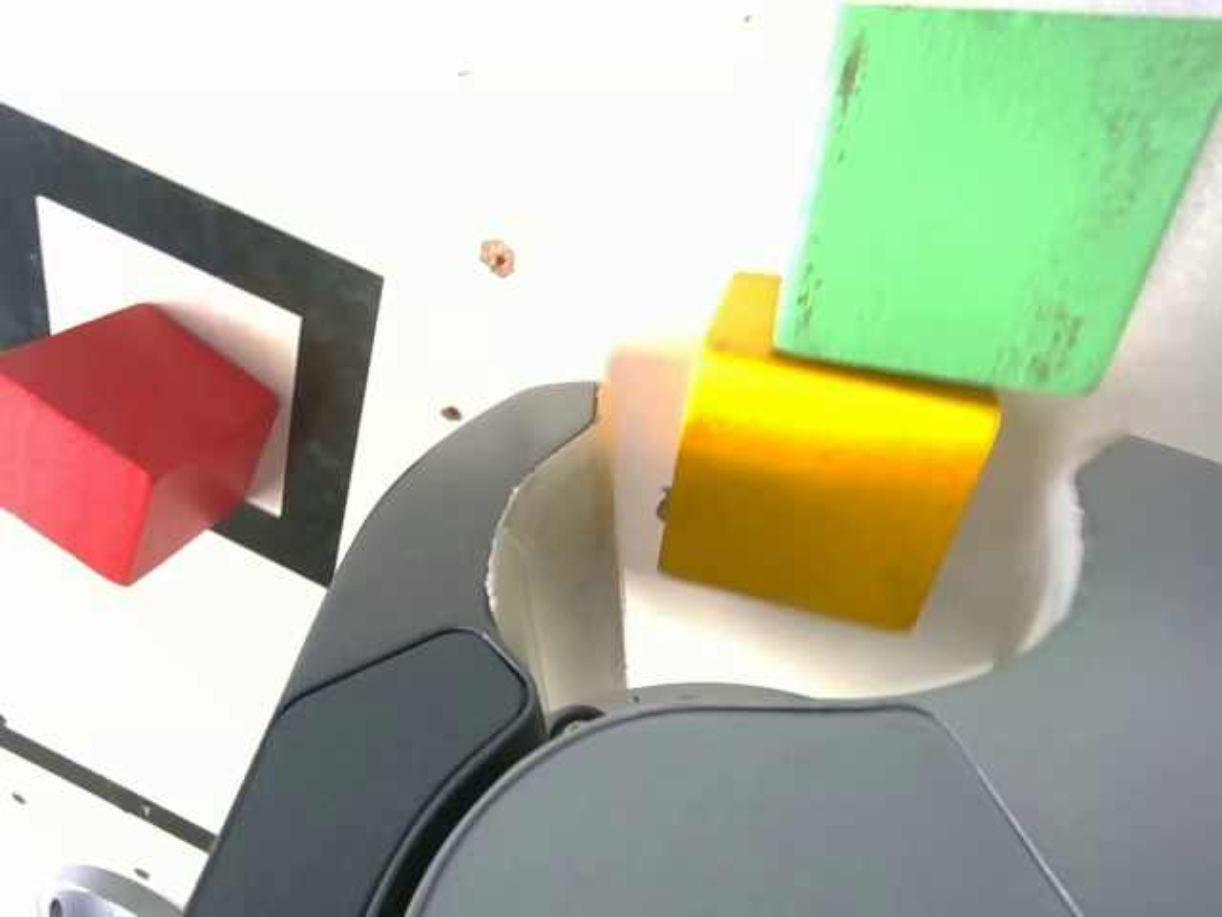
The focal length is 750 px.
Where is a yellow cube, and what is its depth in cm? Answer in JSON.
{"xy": [825, 478], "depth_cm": 10.4}
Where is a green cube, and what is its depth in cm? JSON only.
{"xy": [1007, 153], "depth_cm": 8.1}
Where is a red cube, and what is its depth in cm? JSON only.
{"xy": [134, 430], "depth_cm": 15.2}
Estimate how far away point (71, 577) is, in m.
0.244
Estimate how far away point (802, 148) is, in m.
0.122
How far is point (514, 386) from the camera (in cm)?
15.9
